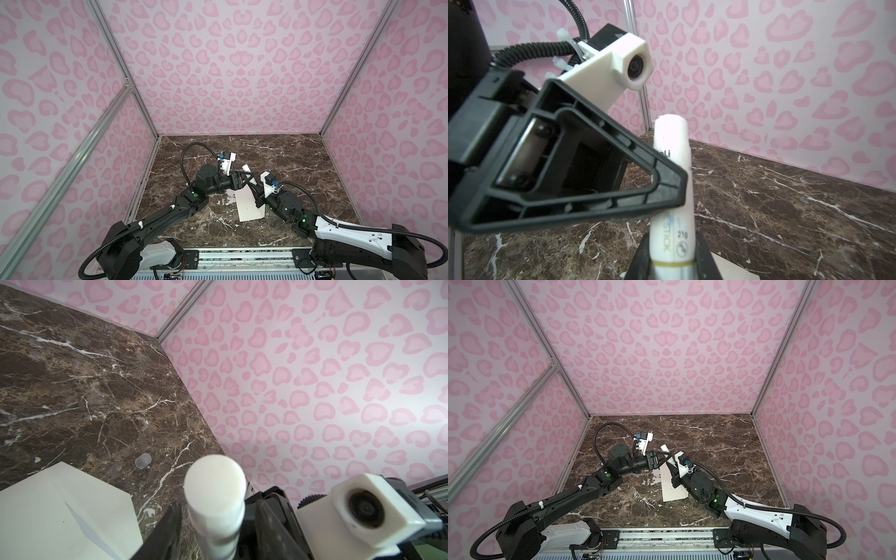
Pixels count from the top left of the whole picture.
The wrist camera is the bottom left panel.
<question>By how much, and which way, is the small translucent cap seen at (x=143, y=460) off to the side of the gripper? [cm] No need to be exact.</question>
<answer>16 cm left, roughly.</answer>
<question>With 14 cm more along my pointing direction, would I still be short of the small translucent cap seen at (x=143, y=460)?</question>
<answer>yes</answer>
